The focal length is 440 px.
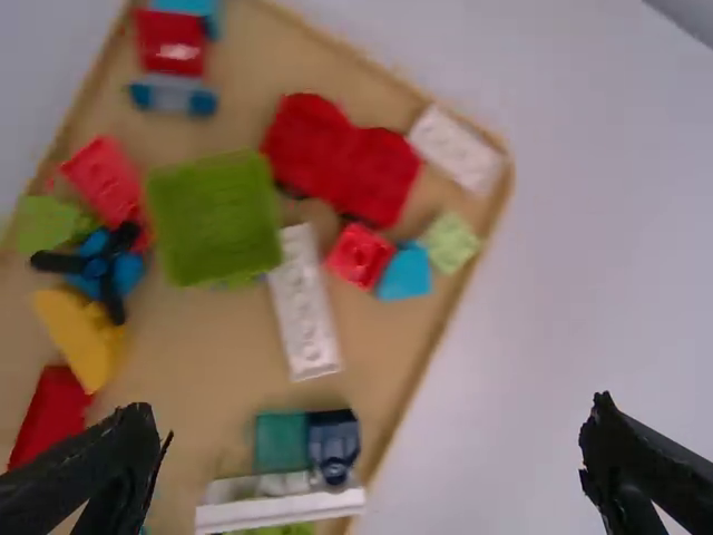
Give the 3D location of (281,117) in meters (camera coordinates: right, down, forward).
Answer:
(-0.051, -0.092, 0.259)

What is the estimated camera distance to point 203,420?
0.928 feet

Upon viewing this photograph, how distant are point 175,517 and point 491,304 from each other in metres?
0.26

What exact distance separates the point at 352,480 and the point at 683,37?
402mm

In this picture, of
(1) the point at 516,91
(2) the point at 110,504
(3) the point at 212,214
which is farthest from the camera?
(1) the point at 516,91

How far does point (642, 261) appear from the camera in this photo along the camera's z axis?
1.086ft

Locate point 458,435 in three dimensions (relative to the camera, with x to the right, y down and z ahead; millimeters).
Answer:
(67, 118, 313)

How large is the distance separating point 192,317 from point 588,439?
9.66 inches

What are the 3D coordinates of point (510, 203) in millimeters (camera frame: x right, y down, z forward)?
(104, -49, 312)

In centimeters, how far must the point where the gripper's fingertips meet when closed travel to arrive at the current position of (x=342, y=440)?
18.6

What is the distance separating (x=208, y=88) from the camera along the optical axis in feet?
0.85

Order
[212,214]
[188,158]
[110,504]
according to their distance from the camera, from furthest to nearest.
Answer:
[188,158], [212,214], [110,504]

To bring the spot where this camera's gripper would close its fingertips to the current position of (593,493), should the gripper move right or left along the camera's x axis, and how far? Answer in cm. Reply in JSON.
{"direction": "right", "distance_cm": 4.8}

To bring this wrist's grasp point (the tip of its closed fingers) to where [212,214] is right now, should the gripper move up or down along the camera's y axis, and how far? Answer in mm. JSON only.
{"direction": "up", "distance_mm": 67}

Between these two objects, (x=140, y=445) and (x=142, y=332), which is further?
(x=142, y=332)

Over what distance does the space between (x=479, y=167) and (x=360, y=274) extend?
110 millimetres

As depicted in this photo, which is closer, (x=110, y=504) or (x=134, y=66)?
(x=110, y=504)

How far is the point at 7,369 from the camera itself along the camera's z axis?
0.26 metres

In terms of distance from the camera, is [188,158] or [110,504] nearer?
[110,504]

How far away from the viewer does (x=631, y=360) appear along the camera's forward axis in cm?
33.3

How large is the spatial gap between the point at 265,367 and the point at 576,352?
8.96 inches

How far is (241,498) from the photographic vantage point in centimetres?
26.0

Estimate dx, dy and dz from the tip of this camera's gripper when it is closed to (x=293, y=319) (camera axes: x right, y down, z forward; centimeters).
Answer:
(-4.6, -0.5, 18.0)

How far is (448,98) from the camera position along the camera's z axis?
0.30 metres

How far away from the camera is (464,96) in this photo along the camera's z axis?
303mm

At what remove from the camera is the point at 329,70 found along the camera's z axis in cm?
28.5

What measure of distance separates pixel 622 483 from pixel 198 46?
281mm
